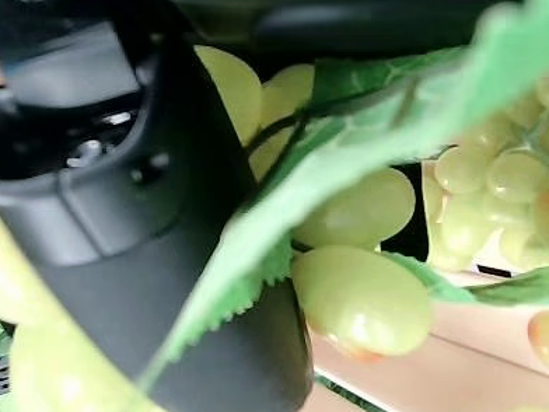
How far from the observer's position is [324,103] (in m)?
0.079

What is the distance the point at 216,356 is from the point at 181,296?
1.6 cm

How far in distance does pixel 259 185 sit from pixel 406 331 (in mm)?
45

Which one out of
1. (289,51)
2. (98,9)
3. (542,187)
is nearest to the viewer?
(98,9)

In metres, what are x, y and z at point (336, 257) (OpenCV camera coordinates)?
(0.013, 0.010, 0.088)

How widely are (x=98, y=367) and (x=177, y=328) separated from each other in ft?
0.098

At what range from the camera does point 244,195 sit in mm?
63

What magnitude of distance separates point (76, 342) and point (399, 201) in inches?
2.98

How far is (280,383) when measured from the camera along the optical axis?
0.080 m

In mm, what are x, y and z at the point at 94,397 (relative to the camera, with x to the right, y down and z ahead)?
(-35, 37, 83)

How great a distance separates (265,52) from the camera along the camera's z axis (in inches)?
3.03

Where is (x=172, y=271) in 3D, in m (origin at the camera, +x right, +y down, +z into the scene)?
(-0.014, 0.009, 0.058)

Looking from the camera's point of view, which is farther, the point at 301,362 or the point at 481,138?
the point at 481,138

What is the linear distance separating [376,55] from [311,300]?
0.160 ft

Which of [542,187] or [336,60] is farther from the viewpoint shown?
[542,187]

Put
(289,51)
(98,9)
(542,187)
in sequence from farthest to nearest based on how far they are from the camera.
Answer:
1. (542,187)
2. (289,51)
3. (98,9)

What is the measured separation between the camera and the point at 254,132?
0.280 feet

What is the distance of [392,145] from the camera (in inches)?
2.37

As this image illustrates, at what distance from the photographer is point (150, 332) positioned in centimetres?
6.4

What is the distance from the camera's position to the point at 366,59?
72 millimetres

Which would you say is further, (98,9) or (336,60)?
(336,60)

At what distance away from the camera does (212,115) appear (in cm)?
5.9
